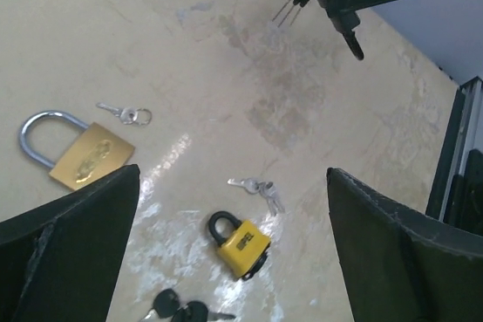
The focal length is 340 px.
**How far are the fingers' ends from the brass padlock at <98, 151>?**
23.2 cm away.

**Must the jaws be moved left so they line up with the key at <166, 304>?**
Yes.

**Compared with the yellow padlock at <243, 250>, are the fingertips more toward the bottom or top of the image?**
The fingertips are nearer the top of the image than the yellow padlock at <243, 250>.

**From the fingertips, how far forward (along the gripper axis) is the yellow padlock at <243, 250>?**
4.6 cm along the approach axis.

